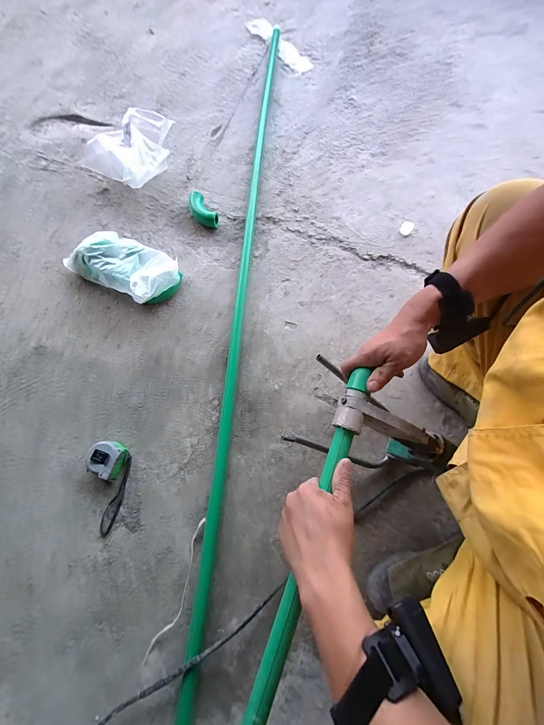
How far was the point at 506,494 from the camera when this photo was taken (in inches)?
8.64

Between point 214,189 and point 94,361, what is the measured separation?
54.3 cm

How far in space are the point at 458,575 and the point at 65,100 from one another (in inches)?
55.33

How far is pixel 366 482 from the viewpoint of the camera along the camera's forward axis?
0.557 m

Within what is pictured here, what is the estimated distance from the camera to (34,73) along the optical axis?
0.801m

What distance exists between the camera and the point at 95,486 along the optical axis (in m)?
0.538

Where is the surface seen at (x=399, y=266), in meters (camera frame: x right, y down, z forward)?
(0.320, -0.242, 0.691)

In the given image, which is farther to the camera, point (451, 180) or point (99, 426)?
point (451, 180)

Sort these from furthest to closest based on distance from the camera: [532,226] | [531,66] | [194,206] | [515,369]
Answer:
[531,66] > [194,206] > [532,226] > [515,369]

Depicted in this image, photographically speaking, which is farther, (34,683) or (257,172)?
(257,172)

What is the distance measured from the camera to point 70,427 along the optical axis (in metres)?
0.575

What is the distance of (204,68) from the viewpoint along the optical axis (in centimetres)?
89.9

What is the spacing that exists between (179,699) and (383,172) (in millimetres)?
1228

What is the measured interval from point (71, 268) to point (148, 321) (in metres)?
0.222

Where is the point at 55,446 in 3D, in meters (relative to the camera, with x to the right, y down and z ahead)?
(-0.444, 0.173, 0.563)

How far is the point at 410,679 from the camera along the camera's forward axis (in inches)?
8.35

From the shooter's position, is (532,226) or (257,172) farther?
(257,172)

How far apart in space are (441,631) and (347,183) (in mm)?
912

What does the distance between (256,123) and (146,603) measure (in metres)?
1.217

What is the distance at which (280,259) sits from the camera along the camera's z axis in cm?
69.1

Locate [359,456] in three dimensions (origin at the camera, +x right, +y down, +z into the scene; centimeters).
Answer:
(17.9, 19.2, 56.4)

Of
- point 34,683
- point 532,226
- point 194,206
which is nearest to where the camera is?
point 532,226

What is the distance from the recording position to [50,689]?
1.478 ft
